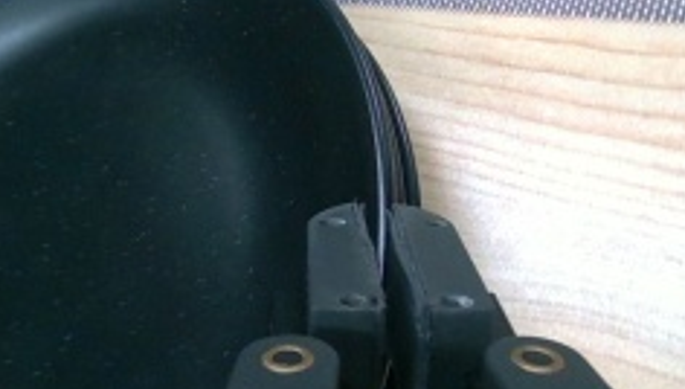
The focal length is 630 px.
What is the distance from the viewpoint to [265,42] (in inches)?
6.88

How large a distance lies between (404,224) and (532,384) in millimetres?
38

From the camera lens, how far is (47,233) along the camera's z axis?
0.20 metres

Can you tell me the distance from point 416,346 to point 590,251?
0.09 meters

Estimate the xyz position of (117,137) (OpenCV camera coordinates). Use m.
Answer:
(-0.073, -0.018, 0.201)

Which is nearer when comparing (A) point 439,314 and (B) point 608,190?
(A) point 439,314

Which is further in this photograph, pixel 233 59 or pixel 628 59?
pixel 233 59

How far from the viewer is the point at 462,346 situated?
0.08 m

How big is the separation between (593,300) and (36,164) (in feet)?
0.58

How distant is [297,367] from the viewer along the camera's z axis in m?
0.07

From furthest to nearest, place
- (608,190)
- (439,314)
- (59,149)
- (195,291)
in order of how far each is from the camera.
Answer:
(59,149)
(195,291)
(608,190)
(439,314)

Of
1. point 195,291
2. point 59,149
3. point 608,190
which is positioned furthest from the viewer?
point 59,149

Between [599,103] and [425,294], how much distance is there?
0.10 meters

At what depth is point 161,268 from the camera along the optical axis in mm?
182

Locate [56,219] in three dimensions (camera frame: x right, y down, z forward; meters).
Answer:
(-0.093, 0.008, 0.201)

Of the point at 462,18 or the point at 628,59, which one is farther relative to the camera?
the point at 462,18

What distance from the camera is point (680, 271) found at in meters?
0.14

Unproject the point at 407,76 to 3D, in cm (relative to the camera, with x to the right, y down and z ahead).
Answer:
(1.9, -3.5, 18.9)

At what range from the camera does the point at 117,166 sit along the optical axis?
19.9cm

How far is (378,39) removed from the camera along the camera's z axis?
0.20 m

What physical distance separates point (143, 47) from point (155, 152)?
1.40 inches

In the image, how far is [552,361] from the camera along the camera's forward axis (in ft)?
0.23
